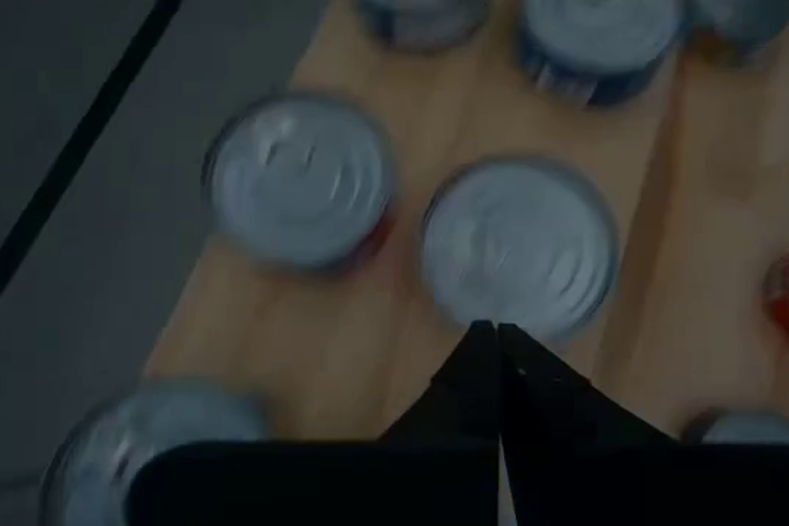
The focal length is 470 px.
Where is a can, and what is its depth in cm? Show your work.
Position in the image: (520, 241)
Edges: (424, 228), (617, 260)
Size in the image = sqrt((617 - 424)^2 + (260 - 228)^2) = 196 px
True size: about 8.3 cm
Distance = focal length * true size / size in the image = 470 * 8.3 / 196 = 19.9 cm
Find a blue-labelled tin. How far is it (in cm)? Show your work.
Position in the image: (414, 24)
Edges: (367, 25), (481, 25)
Size in the image = 481 - 367 = 114 px
True size: about 6.2 cm
Distance = focal length * true size / size in the image = 470 * 6.2 / 114 = 25.6 cm
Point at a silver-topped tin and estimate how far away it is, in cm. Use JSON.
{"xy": [173, 414], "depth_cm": 18.1}
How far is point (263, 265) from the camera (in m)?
0.227
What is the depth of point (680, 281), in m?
0.381
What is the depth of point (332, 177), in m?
0.208
